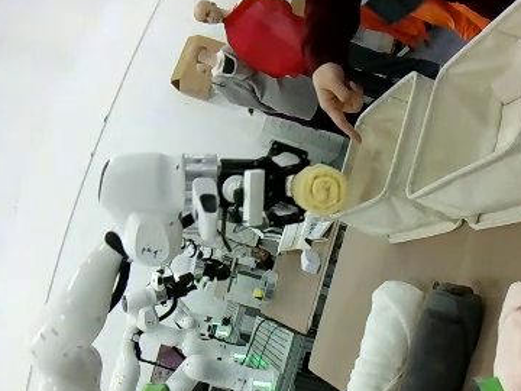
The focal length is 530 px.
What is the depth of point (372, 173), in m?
1.006
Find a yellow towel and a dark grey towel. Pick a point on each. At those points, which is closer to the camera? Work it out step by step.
Yellow towel: pixel (320, 187), depth ≈ 79.2 cm
Dark grey towel: pixel (449, 325), depth ≈ 62.9 cm
Comparison: 62.9 < 79.2
Answer: dark grey towel
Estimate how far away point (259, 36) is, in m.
3.040
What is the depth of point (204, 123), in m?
4.593
